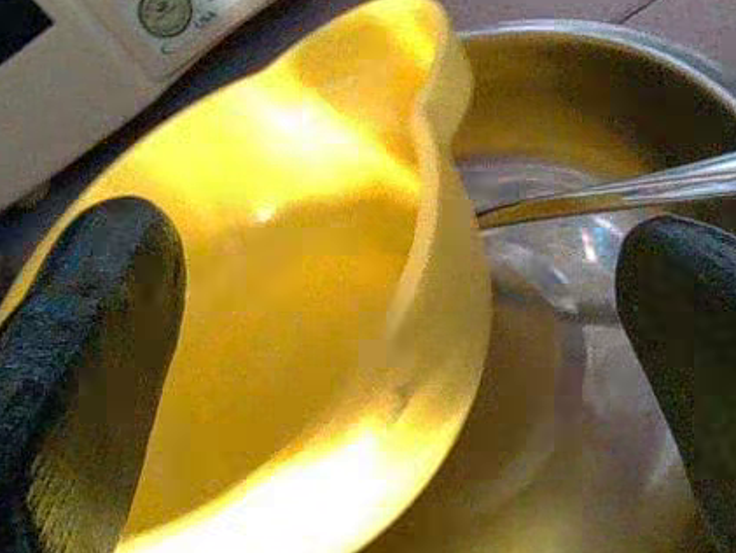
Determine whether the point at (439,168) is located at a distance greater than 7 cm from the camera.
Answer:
Yes
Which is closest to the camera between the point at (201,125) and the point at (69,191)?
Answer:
The point at (201,125)
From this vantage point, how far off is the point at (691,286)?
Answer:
8.4 cm
